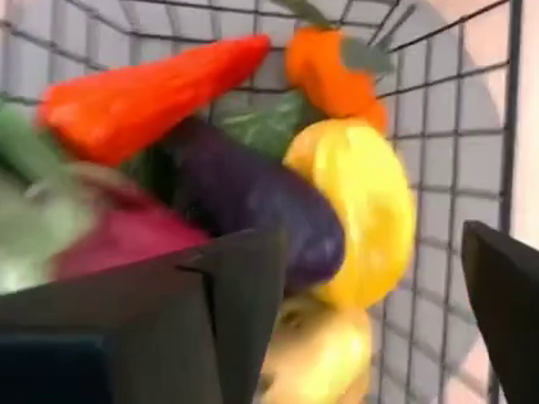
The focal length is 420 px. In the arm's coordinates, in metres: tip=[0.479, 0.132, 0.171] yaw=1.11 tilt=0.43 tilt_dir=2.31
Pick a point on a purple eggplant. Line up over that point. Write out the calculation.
Purple eggplant: at (249, 193)
Going straight down, the gripper lands at: (318, 223)
Gap right in the image ≈ -0.030 m
Gap up in the image ≈ 0.014 m
Image right, in the arm's axes = (cos(yaw), sin(yaw)) = (cos(1.11), sin(1.11)) = (0.445, 0.896)
Image up, in the arm's axes = (-sin(yaw), cos(yaw)) = (-0.896, 0.445)
Move = gap right × image right + gap up × image up = -0.030 × (0.445, 0.896) + 0.014 × (-0.896, 0.445) = (-0.026, -0.021) m
Goal = tip + move = (0.479, 0.132) + (-0.026, -0.021) = (0.453, 0.111) m
Length of the move = √((-0.026)² + (-0.021)²) = 0.033 m
Lined up to begin with (within 0.02 m)? 0.033 ≥ 0.02, so no
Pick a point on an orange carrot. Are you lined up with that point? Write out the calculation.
Orange carrot: at (152, 95)
Going straight down, the gripper lands at: (318, 223)
Gap right in the image ≈ -0.075 m
Gap up in the image ≈ 0.059 m
Image right, in the arm's axes = (cos(yaw), sin(yaw)) = (cos(1.11), sin(1.11)) = (0.445, 0.896)
Image up, in the arm's axes = (-sin(yaw), cos(yaw)) = (-0.896, 0.445)
Move = gap right × image right + gap up × image up = -0.075 × (0.445, 0.896) + 0.059 × (-0.896, 0.445) = (-0.086, -0.041) m
Goal = tip + move = (0.479, 0.132) + (-0.086, -0.041) = (0.393, 0.091) m
Length of the move = √((-0.086)² + (-0.041)²) = 0.095 m
Lined up (within 0.02 m)? 0.095 ≥ 0.02, so no
